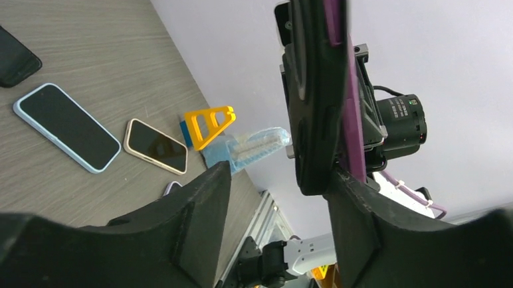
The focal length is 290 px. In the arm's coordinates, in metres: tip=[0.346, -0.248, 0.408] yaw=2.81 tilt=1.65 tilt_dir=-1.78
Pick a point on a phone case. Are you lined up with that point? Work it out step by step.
Phone case: pixel (20, 112)
Where the gripper would land if lowered straight down: (275, 164)
Offset right in the image ~ -0.086 m
Offset up in the image ~ 0.218 m
Image right, in the arm's axes = (cos(yaw), sin(yaw)) = (cos(2.81), sin(2.81)) = (-0.946, 0.326)
Image up, in the arm's axes = (-sin(yaw), cos(yaw)) = (-0.326, -0.946)
Move = offset right * image right + offset up * image up = -0.086 * (-0.946, 0.326) + 0.218 * (-0.326, -0.946) = (0.010, -0.234) m
New position = tip + move = (0.346, -0.248) + (0.010, -0.234) = (0.356, -0.482) m
Length of the move = sqrt(0.010**2 + (-0.234)**2) = 0.234 m
Lined up (within 0.02 m)? 0.234 >= 0.02, so no
